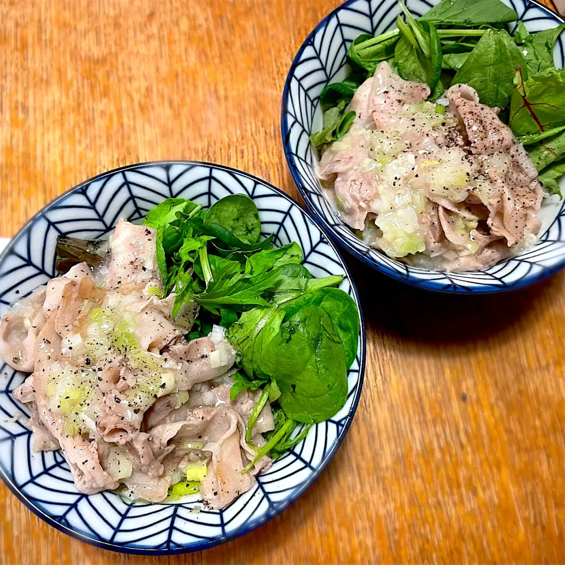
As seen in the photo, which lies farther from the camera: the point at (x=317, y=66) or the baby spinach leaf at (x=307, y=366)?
The point at (x=317, y=66)
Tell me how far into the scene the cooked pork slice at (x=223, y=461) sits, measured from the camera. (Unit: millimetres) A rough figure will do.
407 mm
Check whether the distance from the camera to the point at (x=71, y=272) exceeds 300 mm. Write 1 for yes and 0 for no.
1
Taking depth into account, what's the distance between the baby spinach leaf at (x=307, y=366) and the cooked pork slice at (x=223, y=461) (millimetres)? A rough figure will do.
66 mm
